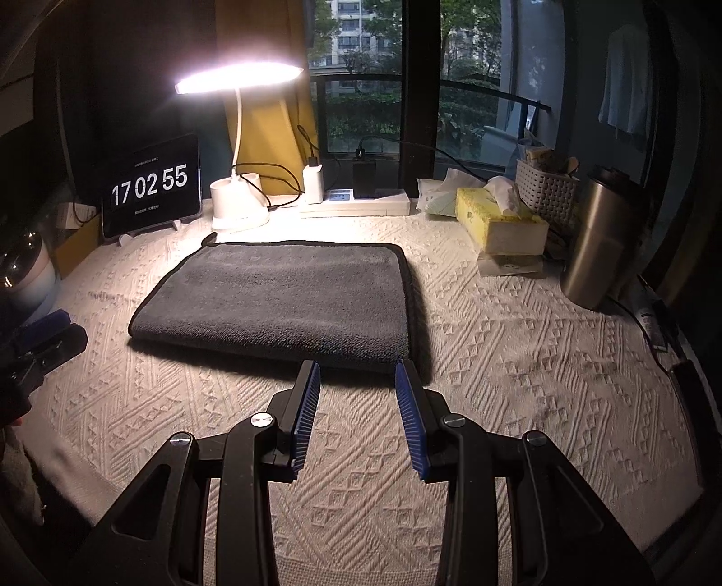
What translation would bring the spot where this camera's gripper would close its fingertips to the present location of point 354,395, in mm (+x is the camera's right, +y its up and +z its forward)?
(-3, -41, 76)

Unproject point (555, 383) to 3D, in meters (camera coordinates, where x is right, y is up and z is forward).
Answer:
(0.177, -0.080, 0.193)

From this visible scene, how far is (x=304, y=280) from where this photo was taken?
29.6 centimetres

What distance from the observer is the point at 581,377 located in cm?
19.1

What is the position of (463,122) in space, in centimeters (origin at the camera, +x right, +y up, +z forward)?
(101.9, 164.8, 216.1)

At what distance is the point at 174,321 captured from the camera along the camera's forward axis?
23.0cm

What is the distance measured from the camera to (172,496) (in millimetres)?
42

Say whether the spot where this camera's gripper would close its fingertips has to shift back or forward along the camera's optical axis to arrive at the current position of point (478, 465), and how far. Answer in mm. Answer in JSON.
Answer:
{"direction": "back", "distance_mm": 73}

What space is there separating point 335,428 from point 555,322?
0.823ft

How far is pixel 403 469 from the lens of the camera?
15.6 centimetres

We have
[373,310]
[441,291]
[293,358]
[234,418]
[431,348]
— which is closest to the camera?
[234,418]

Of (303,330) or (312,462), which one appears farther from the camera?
(303,330)

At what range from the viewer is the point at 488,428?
172mm

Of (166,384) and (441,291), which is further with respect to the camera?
(441,291)

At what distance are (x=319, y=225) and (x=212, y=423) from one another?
33.6 cm

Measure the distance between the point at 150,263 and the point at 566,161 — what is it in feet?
2.41

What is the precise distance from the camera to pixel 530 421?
0.557 feet

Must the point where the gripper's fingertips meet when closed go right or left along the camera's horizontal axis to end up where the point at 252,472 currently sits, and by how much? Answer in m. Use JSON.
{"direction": "left", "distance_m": 0.027}

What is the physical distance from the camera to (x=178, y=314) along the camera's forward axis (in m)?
0.24

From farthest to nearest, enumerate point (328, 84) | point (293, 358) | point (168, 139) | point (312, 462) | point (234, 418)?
point (328, 84) > point (168, 139) > point (293, 358) > point (234, 418) > point (312, 462)

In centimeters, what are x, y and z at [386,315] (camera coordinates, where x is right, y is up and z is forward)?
(2.7, -1.9, 25.2)

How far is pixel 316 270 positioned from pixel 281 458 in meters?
0.25

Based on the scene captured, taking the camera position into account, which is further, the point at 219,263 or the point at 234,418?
the point at 219,263

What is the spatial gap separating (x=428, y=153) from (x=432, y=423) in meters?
0.58

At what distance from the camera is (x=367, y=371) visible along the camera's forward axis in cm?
22.2

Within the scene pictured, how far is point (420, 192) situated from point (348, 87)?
1723 mm

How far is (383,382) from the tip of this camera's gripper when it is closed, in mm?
92
